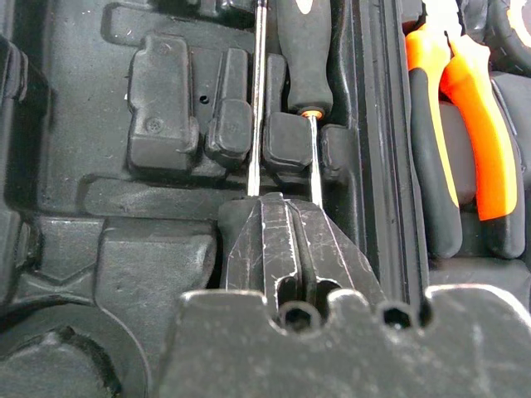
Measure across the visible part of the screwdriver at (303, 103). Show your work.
Real size ≈ 1.8 cm
Edges: (288, 104), (332, 103)
Size in the image = √((332 − 288)² + (104 − 103)²) = 44 px
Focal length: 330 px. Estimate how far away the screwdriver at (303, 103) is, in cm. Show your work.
Distance from the camera = focal length × real size ÷ size in the image = 330 × 1.8 ÷ 44 = 13.5 cm
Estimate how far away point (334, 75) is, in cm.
13.9
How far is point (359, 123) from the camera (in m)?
0.13
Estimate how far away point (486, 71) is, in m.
0.15
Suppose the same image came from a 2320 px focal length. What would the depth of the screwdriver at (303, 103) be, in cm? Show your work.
Distance from the camera = focal length × real size ÷ size in the image = 2320 × 1.8 ÷ 44 = 94.9 cm
